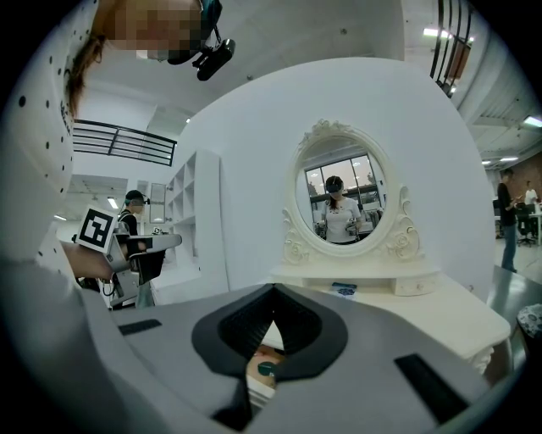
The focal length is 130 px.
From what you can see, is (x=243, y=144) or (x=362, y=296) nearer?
(x=362, y=296)

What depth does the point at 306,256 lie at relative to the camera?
2.109ft

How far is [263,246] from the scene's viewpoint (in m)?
0.856

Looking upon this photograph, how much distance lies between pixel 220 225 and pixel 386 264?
120.7cm

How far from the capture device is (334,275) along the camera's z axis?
1.536 ft

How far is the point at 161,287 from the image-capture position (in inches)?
25.51

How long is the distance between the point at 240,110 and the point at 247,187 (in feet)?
2.981

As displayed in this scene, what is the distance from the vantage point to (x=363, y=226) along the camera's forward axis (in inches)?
20.53

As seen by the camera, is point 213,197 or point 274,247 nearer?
point 274,247

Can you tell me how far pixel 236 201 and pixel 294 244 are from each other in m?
0.615

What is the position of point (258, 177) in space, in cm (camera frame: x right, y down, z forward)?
(-10.1, -30.4, 88.7)

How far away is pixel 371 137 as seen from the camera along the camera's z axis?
0.458 meters

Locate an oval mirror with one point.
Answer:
[344,199]

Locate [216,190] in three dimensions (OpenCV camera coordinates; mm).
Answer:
(-536, -283, 1142)

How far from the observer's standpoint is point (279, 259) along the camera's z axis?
0.785 meters

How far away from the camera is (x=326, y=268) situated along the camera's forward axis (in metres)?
0.560

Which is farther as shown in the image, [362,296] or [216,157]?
[216,157]

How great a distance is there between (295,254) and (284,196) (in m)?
0.331
